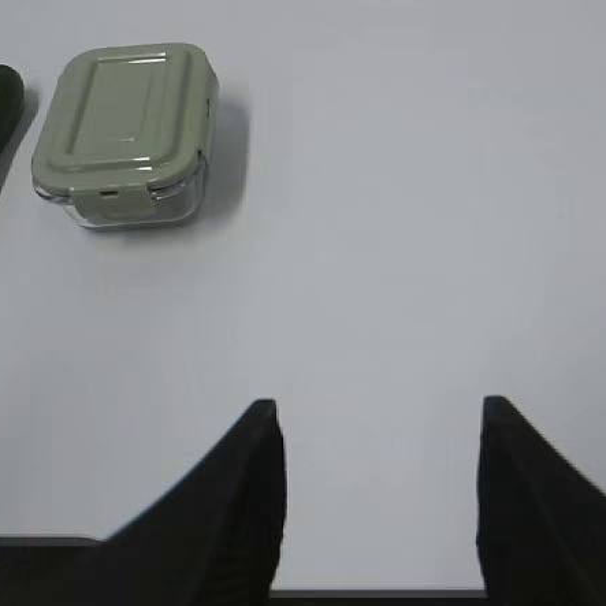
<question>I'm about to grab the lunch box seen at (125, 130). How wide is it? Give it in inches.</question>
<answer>4.1</answer>
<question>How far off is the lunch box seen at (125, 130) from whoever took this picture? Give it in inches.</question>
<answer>16.4</answer>
